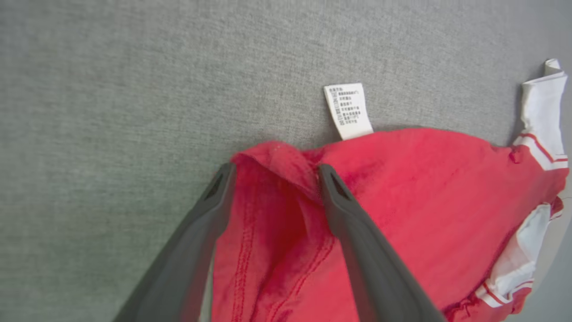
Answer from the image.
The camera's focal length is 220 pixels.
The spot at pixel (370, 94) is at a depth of 13cm.
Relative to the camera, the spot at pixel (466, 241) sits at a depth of 20cm.
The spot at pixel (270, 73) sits 11cm from the camera.
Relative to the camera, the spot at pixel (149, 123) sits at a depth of 9cm.
